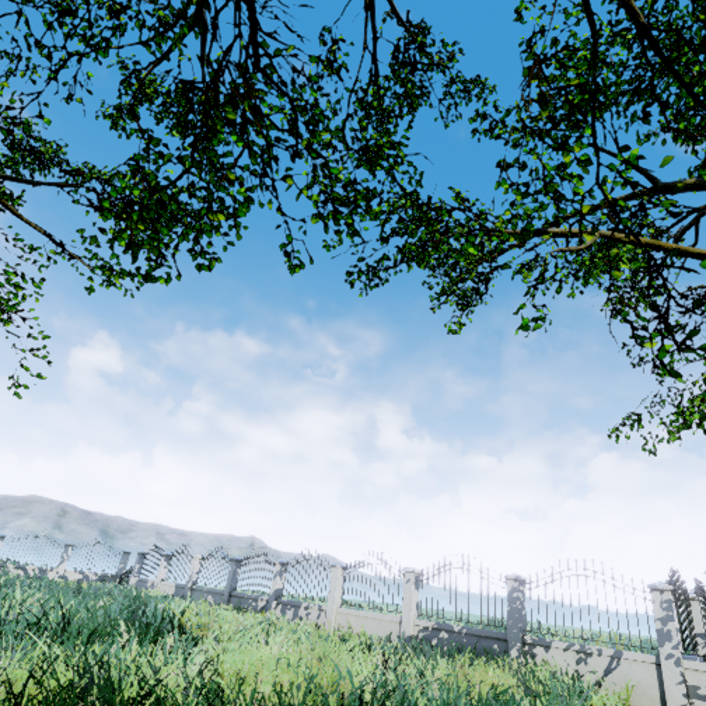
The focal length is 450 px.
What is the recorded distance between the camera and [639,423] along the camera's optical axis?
21762 mm

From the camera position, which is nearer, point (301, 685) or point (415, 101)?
point (301, 685)

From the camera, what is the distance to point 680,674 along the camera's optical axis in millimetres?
7962

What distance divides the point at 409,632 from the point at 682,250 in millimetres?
17262

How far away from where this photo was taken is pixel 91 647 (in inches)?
216

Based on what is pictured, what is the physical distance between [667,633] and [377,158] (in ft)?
57.1

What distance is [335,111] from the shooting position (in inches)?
626

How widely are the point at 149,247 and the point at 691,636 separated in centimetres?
1607

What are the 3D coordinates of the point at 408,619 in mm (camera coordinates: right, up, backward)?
(1602, -7691, -12272)

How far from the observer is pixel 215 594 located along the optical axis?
19195 mm

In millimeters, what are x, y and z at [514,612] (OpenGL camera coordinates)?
(3987, -6406, -10428)

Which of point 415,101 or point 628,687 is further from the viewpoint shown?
point 415,101

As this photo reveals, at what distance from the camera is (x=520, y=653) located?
995 cm

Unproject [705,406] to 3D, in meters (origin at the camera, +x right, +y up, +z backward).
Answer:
(16.21, -2.52, -19.94)

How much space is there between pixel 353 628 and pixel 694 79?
17320mm

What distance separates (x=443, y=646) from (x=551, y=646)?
296 cm

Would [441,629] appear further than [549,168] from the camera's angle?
Yes

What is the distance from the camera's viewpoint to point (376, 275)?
842 inches

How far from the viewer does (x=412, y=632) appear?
478 inches

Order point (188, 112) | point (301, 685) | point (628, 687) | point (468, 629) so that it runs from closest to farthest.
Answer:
point (301, 685) → point (628, 687) → point (468, 629) → point (188, 112)

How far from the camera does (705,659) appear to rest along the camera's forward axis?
994 centimetres

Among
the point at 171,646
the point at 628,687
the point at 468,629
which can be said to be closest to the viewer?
the point at 171,646

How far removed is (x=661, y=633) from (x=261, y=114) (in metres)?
13.1
